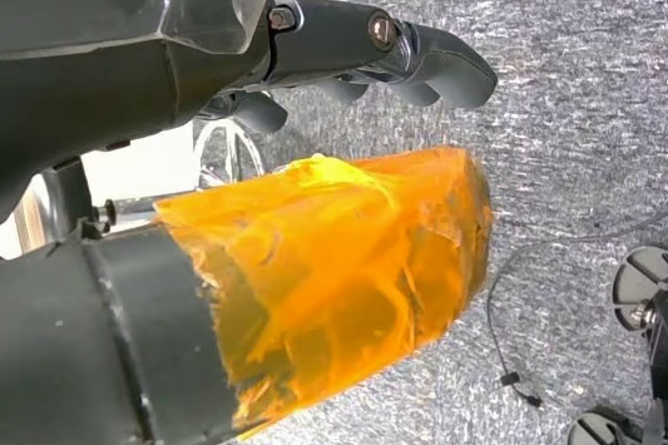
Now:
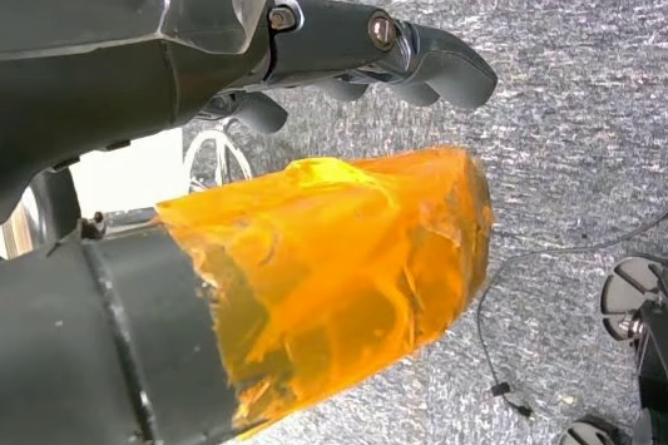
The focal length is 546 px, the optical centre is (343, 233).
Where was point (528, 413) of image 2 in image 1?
[537, 403]
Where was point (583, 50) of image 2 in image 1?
[598, 35]
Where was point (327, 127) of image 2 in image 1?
[337, 115]
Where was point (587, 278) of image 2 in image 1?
[599, 268]
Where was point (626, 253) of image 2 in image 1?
[639, 243]
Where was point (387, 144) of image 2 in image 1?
[398, 132]
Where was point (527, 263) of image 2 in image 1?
[538, 253]
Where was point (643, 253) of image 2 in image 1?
[657, 243]
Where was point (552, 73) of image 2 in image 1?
[565, 59]
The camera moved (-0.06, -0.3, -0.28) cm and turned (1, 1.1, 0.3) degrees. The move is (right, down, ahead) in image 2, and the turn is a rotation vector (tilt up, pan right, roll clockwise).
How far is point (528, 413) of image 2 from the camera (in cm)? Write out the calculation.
In image 1: (537, 403)
Lens distortion: small
Corrected for the turn = (537, 403) rotated by (-1, -1.1, -0.3) degrees = (527, 411)
Shift in y = 411 - 413 = -2 px, too small to triangulate
Depth ≈ 62.4 cm
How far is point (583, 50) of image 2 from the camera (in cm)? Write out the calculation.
In image 1: (598, 35)
Lens distortion: small
Corrected for the turn = (598, 35) rotated by (-1, -1.1, -0.3) degrees = (583, 46)
Shift in y = 46 - 50 = -4 px, too small to triangulate
Depth ≈ 50.9 cm
